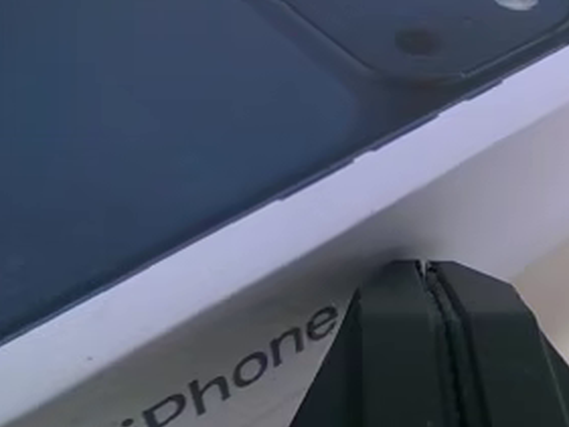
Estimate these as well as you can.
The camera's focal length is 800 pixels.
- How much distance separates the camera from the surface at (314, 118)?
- 99 mm
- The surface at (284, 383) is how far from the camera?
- 101 mm
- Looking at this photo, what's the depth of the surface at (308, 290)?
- 90 mm
